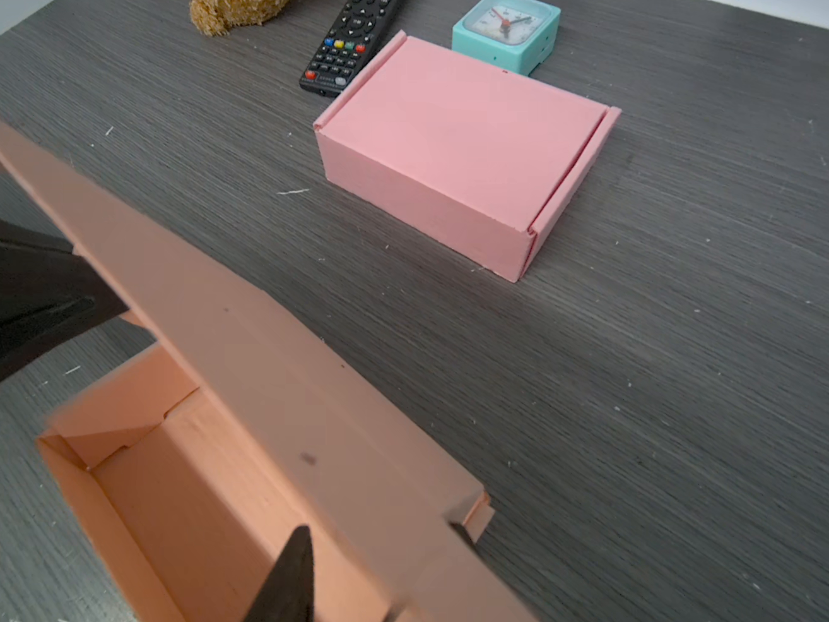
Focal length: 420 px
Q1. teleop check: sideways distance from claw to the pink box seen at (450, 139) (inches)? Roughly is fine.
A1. Right by 2 in.

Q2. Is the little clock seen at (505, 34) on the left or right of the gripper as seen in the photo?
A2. Right.

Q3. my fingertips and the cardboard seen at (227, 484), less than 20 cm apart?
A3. Yes.

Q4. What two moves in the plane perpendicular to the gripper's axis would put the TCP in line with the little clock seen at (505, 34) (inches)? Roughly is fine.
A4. Right by 4 in, up by 4 in.

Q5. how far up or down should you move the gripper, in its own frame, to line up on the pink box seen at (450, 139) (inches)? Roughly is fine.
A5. Up by 2 in.

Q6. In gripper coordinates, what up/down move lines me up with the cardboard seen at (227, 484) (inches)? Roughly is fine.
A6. Down by 3 in.

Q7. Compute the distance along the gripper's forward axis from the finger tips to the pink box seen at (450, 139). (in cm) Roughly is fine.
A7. 20 cm.

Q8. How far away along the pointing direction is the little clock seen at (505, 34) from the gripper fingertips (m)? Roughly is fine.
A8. 0.30 m.

